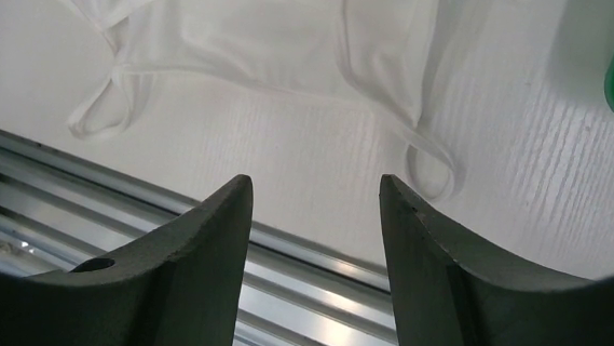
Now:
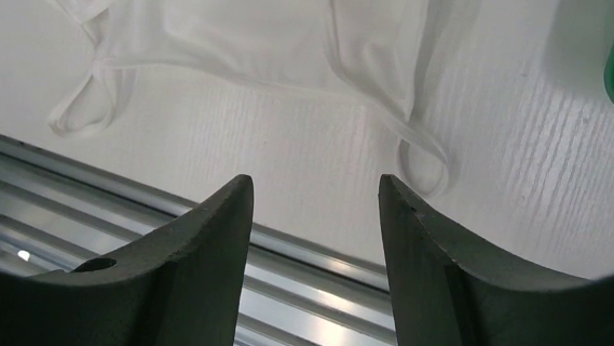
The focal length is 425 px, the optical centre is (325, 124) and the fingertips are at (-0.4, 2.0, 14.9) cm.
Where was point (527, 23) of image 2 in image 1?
[531, 34]
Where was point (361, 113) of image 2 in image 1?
[370, 119]
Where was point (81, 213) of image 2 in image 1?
[95, 213]
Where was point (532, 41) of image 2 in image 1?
[536, 52]
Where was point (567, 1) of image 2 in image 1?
[569, 14]
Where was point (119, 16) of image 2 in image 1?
[138, 24]
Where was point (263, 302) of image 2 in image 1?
[272, 302]
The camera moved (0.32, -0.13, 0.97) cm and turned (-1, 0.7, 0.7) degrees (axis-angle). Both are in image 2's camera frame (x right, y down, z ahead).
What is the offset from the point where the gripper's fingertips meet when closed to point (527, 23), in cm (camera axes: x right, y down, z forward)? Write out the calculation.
Match in image 1: (531, 34)
Lens distortion: small
With the camera's turn undone = (531, 34) rotated by (1, -0.7, -0.7) degrees = (524, 24)
Shift in x = 524 - 527 = -3 px, too small to triangulate
Depth by eye: about 22.0 cm
Right of the camera = (x - centre x) * depth / focal length = (527 - 325) * 22.0 / 425 = 10.5 cm
Down from the camera = (y - centre y) * depth / focal length = (23 - 124) * 22.0 / 425 = -5.2 cm
Offset = (right, down, depth) - fingertips = (10.5, -5.2, 22.0) - (-0.4, 2.0, 14.9) = (10.9, -7.2, 7.1) cm
Would the fingertips close on that exact spot? no
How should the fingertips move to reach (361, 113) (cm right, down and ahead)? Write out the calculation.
Match in image 1: (370, 119)
Lens distortion: small
With the camera's turn undone = (370, 119) rotated by (1, -0.7, -0.7) degrees = (365, 111)
Shift in x = 365 - 361 = 4 px, too small to triangulate
Depth by eye: about 25.3 cm
Right of the camera = (x - centre x) * depth / focal length = (361 - 325) * 25.3 / 425 = 2.1 cm
Down from the camera = (y - centre y) * depth / focal length = (113 - 124) * 25.3 / 425 = -0.7 cm
Offset = (right, down, depth) - fingertips = (2.1, -0.7, 25.3) - (-0.4, 2.0, 14.9) = (2.5, -2.7, 10.4) cm
Would the fingertips close on that exact spot? no
